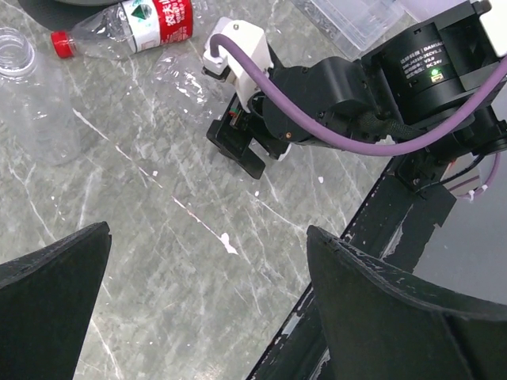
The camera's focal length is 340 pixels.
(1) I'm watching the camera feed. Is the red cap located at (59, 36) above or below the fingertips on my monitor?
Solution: In the camera image, the red cap located at (59, 36) is above the fingertips.
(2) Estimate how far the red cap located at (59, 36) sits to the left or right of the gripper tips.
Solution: It comes to 21 centimetres left.
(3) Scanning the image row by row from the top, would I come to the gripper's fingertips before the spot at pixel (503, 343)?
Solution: Yes.
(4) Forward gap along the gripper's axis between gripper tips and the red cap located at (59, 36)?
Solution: I'd say 35 centimetres.
